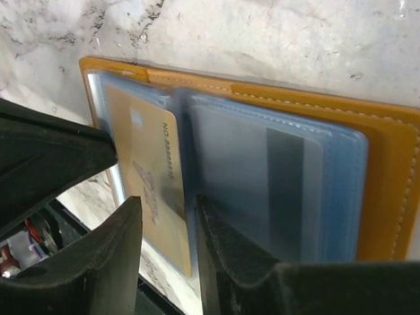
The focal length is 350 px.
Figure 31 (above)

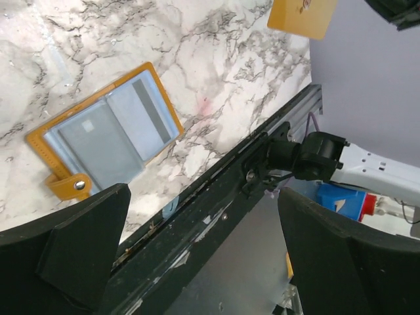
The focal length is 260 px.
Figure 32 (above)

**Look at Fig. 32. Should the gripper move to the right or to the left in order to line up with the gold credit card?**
Right

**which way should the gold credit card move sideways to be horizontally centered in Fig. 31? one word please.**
Right

